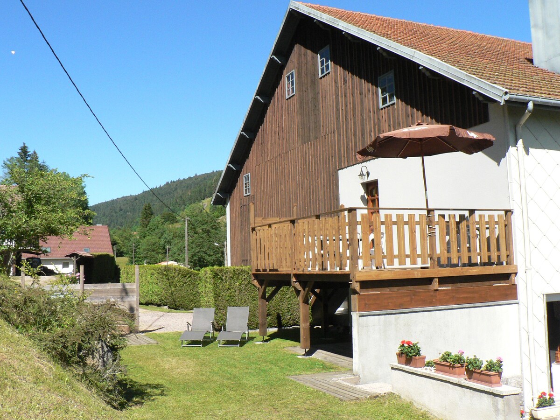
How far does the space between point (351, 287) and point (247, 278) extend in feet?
22.6

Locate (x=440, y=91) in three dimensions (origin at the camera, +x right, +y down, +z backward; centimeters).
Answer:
(336, -247, -1109)

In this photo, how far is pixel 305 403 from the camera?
764 cm

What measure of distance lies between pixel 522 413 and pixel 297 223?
5.13 m

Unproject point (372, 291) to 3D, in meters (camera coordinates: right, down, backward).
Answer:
(1.52, 1.34, -8.73)

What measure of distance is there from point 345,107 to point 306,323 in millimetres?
6298

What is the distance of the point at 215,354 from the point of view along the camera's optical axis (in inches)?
460

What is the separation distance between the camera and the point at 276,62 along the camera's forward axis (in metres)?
17.8

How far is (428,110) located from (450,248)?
3.51m

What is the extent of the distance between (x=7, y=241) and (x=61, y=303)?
53.8 feet

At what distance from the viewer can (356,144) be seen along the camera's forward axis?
13.9m

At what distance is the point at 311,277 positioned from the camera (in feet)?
34.3

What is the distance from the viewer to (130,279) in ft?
102

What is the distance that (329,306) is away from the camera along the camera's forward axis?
15.5 m

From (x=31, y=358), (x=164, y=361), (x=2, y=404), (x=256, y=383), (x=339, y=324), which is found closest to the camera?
(x=2, y=404)

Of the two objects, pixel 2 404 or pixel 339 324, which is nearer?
pixel 2 404

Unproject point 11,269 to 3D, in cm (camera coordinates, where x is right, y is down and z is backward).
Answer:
(-1280, 282, -2531)

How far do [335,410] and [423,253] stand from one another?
3.21 meters

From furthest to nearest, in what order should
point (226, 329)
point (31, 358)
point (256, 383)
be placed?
point (226, 329)
point (256, 383)
point (31, 358)

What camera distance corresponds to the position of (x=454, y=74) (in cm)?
981

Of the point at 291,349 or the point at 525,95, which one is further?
the point at 291,349

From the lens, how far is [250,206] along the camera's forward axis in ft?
42.8

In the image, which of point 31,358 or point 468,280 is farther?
point 468,280
